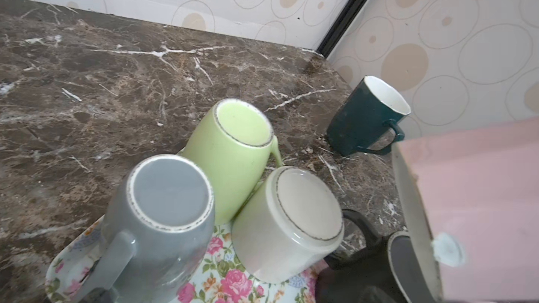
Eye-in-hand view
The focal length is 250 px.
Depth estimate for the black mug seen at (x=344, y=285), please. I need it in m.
Approximately 0.233 m
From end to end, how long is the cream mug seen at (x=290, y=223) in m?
Approximately 0.108 m
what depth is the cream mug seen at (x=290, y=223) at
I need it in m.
Approximately 0.202 m
